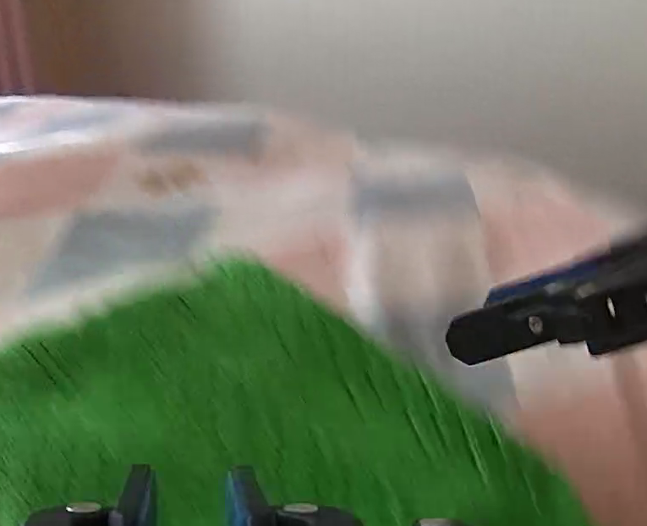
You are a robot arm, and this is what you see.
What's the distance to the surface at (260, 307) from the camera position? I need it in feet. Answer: approx. 1.1 feet
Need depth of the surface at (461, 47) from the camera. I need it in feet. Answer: approx. 5.1 feet
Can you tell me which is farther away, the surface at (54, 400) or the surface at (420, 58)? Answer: the surface at (420, 58)
